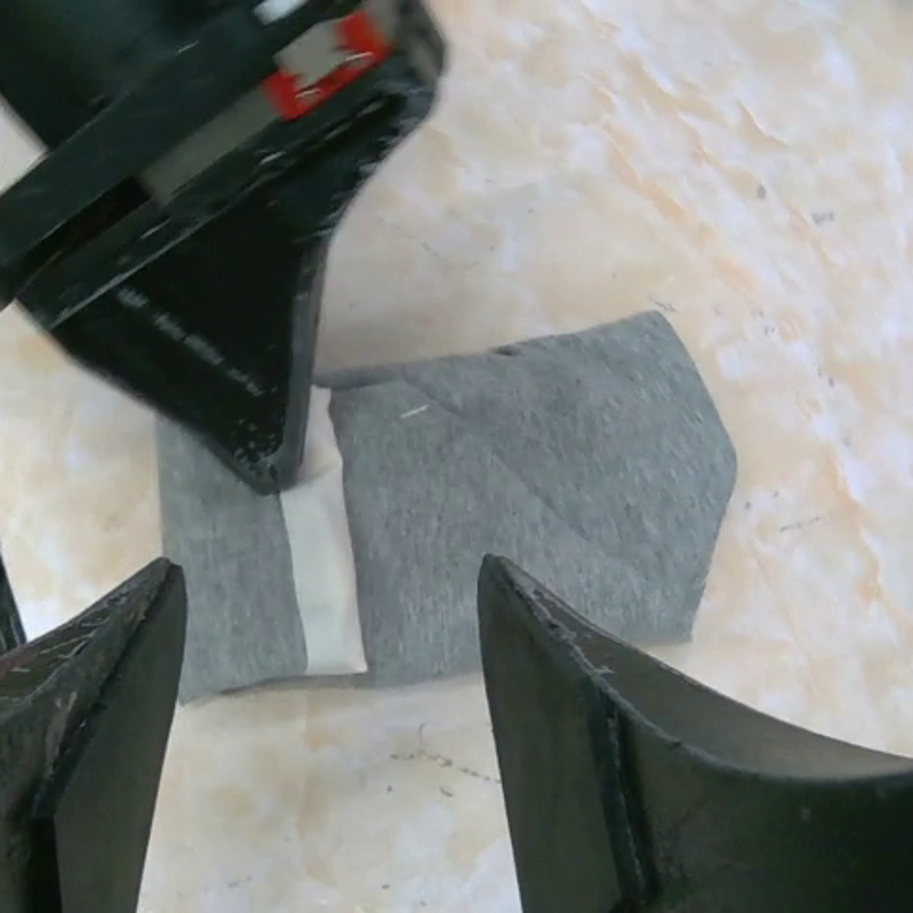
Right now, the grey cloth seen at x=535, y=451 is 4.7 in from the gripper tips.
